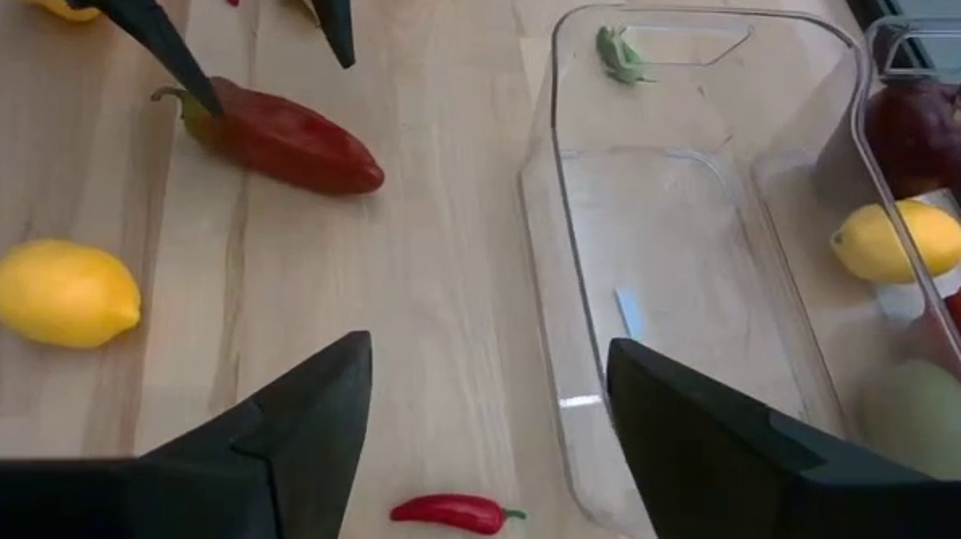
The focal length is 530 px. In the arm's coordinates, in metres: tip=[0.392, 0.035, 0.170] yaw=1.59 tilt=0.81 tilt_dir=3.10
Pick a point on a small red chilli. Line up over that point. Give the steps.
Small red chilli: pixel (457, 513)
Spot straight below the gripper: (446, 452)
Offset right in the image ≈ 0.004 m
Offset up in the image ≈ -0.029 m
Image right, in the arm's axes = (cos(yaw), sin(yaw)) = (cos(1.59), sin(1.59)) = (-0.019, 1.000)
Image up, in the arm's axes = (-sin(yaw), cos(yaw)) = (-1.000, -0.019)
Move = offset right × image right + offset up × image up = 0.004 × (-0.019, 1.000) + (-0.029) × (-1.000, -0.019) = (0.029, 0.005) m
Goal = tip + move = (0.392, 0.035) + (0.029, 0.005) = (0.421, 0.040) m
Distance to move = √(0.029² + 0.005²) = 0.029 m
Lined up before the move (within 0.02 m)? 0.029 ≥ 0.02, so no
